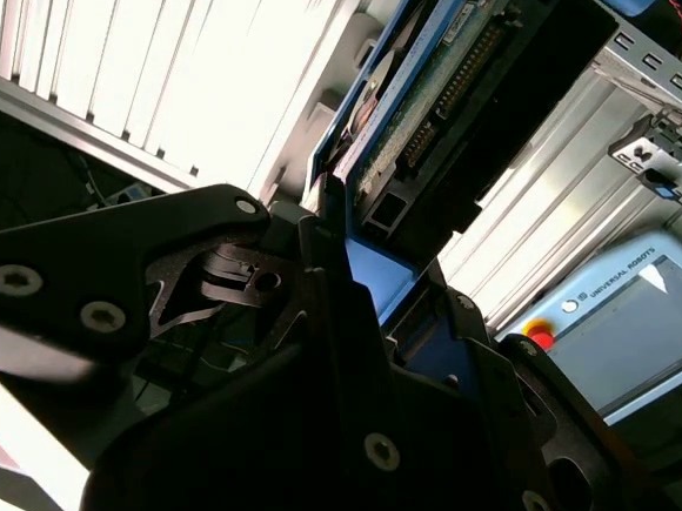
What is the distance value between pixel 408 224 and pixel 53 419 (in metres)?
0.094

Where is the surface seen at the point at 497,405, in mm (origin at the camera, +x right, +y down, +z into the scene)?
(30, 29, 89)

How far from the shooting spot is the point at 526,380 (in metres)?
0.115

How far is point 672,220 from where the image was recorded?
50.8cm

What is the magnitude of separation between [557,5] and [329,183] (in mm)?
76

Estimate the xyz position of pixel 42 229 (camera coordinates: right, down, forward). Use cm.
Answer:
(-5.0, -0.4, 7.6)

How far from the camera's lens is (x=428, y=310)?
13.1 cm

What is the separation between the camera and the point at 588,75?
1.436 ft

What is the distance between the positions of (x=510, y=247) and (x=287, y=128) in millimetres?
286

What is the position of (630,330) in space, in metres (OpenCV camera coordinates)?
(0.346, 0.090, 0.551)

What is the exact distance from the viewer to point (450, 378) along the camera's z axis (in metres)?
0.103

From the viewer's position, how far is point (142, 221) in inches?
3.51

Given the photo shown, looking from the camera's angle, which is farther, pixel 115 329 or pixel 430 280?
pixel 430 280

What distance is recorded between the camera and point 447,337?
0.114 meters

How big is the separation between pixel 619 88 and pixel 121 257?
0.497 m

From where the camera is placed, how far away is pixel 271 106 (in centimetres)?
47.3

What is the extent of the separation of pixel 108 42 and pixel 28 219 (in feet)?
4.454

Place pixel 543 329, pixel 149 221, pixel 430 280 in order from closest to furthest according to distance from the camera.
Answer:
pixel 149 221 < pixel 430 280 < pixel 543 329

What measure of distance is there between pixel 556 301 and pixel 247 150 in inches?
15.21

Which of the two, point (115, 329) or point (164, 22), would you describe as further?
point (164, 22)

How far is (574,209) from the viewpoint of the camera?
511mm

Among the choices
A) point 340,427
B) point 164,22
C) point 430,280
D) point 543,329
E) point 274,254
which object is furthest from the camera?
point 543,329

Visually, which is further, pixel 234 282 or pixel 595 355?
pixel 595 355
